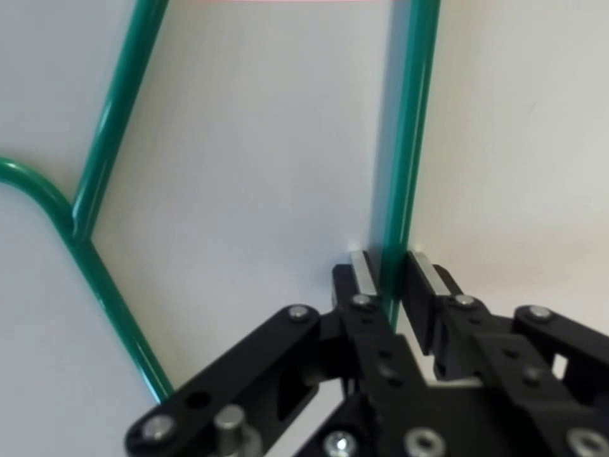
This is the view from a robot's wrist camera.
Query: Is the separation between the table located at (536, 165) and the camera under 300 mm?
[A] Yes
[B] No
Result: A
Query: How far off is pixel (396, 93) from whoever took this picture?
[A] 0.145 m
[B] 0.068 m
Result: A
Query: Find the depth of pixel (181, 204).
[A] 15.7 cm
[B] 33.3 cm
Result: A
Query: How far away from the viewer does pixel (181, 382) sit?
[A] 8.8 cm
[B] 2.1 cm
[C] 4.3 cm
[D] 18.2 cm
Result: D
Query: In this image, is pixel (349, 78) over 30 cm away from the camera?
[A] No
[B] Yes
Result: A
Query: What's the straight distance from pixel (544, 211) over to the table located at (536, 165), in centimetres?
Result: 1.8 cm
